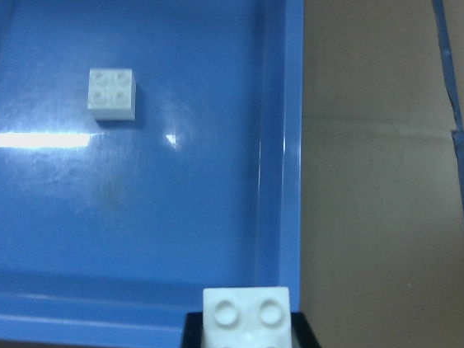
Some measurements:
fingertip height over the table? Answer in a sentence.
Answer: I'd estimate 11.2cm.
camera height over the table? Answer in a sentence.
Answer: The camera is at 28.0cm.
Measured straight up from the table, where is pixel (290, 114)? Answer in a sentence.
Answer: Its height is 3.1cm.
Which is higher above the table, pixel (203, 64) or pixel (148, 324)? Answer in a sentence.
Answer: Pixel (148, 324) is higher.
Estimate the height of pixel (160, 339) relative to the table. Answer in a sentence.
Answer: It's 3.3cm up.
